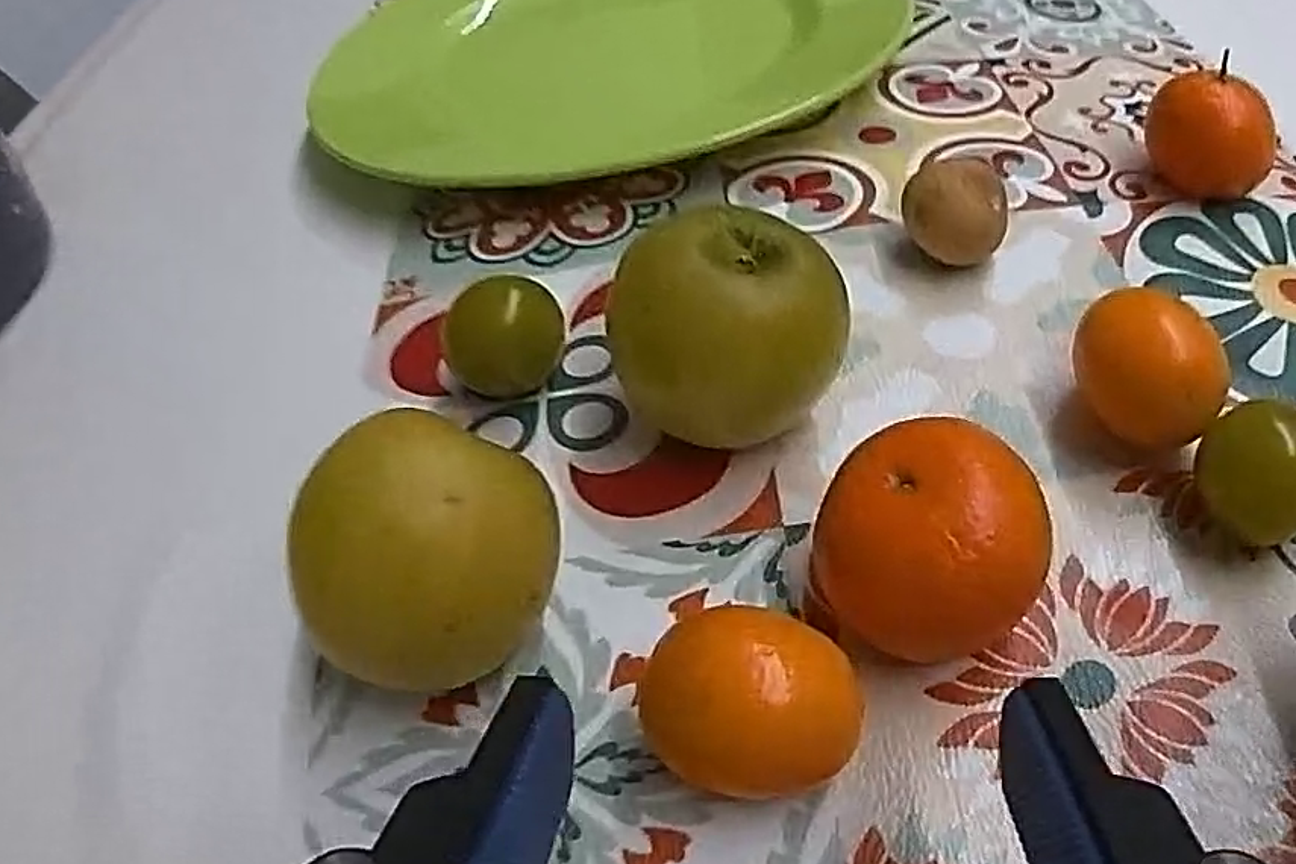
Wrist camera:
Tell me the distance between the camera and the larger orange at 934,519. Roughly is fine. Approx. 0.15 meters
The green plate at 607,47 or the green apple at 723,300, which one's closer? The green apple
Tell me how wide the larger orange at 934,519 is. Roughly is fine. Approx. 0.04 meters
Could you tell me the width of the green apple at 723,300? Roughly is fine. Approx. 0.05 meters
